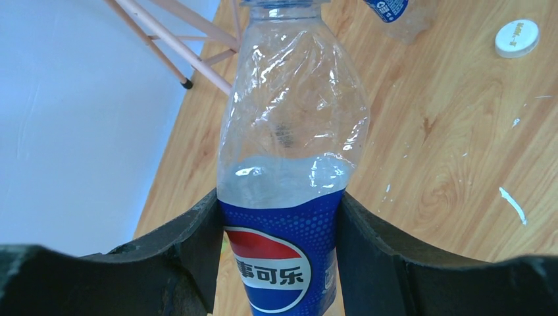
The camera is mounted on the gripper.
From the look of it, the surface at x=435, y=104 is 29 centimeters from the camera.
The segment joining the surface at x=204, y=208 and the surface at x=462, y=98 has a length of 27 centimeters.
The nearer to the camera, of the surface at x=315, y=180 and the surface at x=469, y=72, is the surface at x=315, y=180.
Comparing how far the surface at x=204, y=208 and the surface at x=462, y=98 are from the camera, the farther is the surface at x=462, y=98.
The estimated depth of the surface at x=334, y=105 from the camera is 12 centimeters.
Measured from the camera, the surface at x=282, y=88 is 11 centimeters away.
In the real scene, the surface at x=469, y=72 and the surface at x=334, y=105 are separated by 23 centimeters, point to point.
